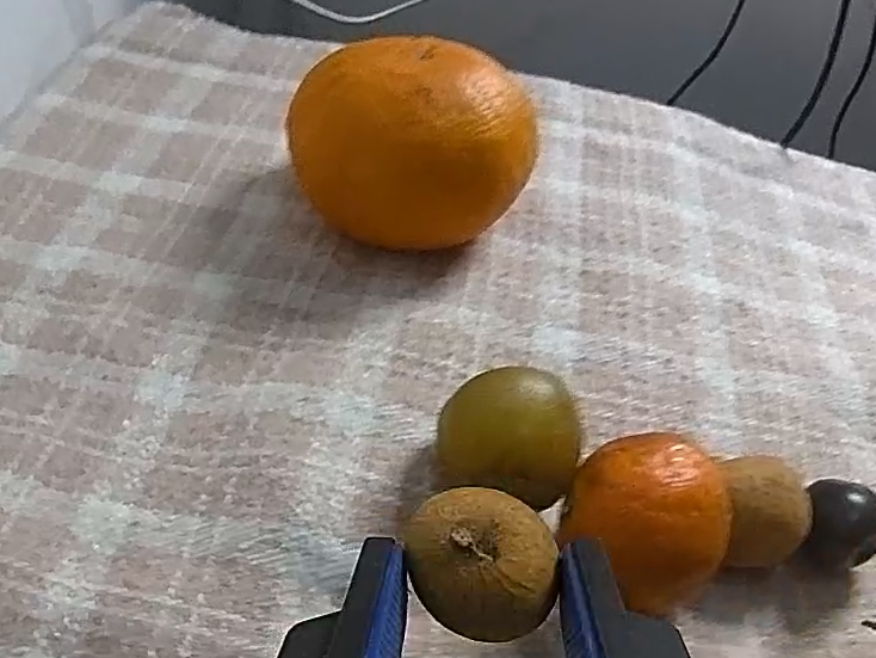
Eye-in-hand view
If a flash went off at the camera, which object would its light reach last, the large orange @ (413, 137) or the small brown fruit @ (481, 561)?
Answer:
The large orange
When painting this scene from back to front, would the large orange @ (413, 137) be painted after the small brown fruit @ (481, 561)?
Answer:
No
